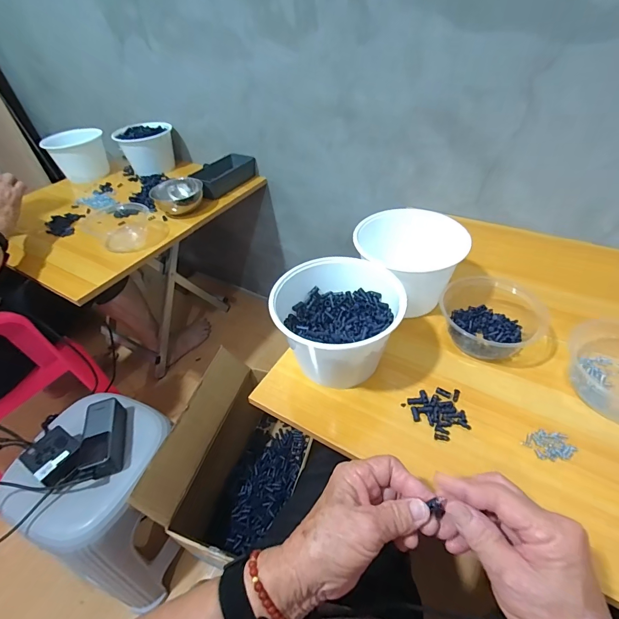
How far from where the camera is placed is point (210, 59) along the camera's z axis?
2.833 ft

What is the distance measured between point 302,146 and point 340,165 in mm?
107

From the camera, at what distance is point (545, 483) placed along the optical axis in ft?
1.23

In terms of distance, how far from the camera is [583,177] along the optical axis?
627 mm

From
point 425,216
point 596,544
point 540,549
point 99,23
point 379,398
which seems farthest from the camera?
point 99,23

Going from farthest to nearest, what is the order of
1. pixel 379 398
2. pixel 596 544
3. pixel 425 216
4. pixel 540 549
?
pixel 425 216 > pixel 379 398 > pixel 596 544 > pixel 540 549

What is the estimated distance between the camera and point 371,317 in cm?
48.4

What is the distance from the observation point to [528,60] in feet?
1.87

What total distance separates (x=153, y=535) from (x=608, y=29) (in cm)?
126.9

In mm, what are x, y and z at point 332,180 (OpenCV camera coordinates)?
(58, -329, 900)

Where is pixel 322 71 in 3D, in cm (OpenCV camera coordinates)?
(2.7, -50.1, 74.4)

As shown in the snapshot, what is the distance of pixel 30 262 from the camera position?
802 mm

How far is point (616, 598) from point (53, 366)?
0.99 m

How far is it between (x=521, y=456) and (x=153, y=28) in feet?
3.97

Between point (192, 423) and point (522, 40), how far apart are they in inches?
34.62

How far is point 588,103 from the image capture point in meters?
0.56

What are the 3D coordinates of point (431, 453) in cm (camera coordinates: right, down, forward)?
(14.3, 16.9, 41.5)

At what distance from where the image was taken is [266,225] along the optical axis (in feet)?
3.77

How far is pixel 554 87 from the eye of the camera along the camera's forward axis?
1.884ft

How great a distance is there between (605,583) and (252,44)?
1.03 metres

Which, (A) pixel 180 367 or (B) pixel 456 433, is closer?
(B) pixel 456 433

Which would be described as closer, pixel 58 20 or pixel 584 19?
pixel 584 19

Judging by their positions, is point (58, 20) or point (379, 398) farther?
point (58, 20)
